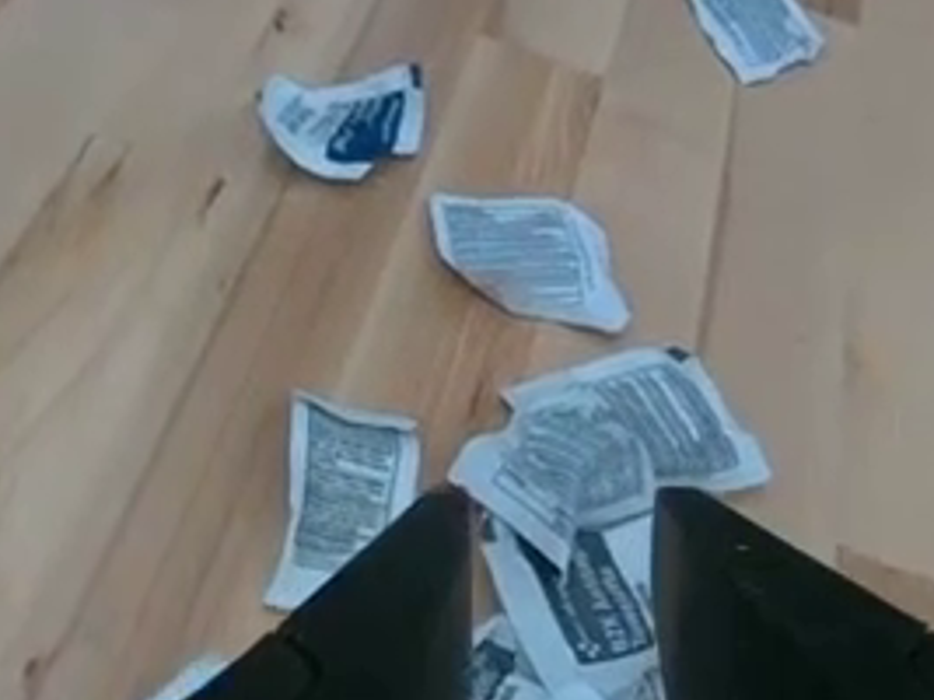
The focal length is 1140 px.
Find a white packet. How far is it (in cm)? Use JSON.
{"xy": [522, 250], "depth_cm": 31.1}
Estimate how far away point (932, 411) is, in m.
0.313
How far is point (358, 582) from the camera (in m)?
0.083
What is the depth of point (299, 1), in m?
0.353
